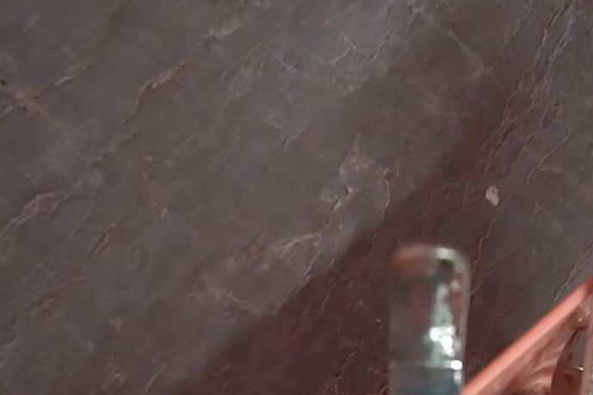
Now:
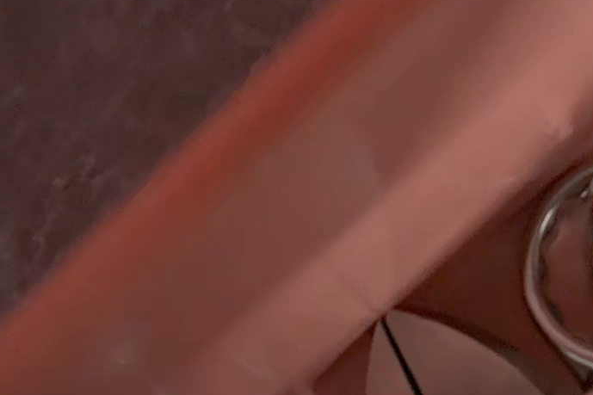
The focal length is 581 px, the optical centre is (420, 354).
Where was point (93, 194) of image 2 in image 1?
out of view
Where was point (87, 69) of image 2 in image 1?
[264, 356]
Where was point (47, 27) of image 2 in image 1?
[245, 336]
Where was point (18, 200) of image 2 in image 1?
out of view
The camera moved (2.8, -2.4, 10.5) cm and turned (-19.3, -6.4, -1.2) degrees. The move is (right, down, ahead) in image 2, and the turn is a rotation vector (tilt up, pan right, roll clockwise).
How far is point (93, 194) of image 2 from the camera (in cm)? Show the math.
Match in image 1: out of view, so can't triangulate
Depth ≈ 11.1 cm
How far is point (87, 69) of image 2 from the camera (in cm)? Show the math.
Match in image 1: (264, 356)
Lens distortion: small, but non-square pixels can throw off triangulation
Depth ≈ 10.7 cm
